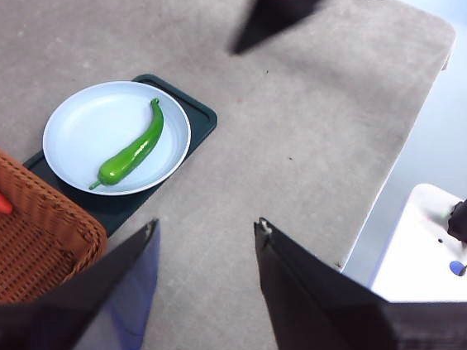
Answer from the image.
Nudging the long glossy green pepper at 116,167 sideways with fingers on its right side in the camera's view: away from the gripper or toward the gripper?
Answer:
away from the gripper
During a right-to-left gripper sweep in the camera's view, is the long glossy green pepper at 116,167 reached after or before the gripper's present spot?
Answer:
after
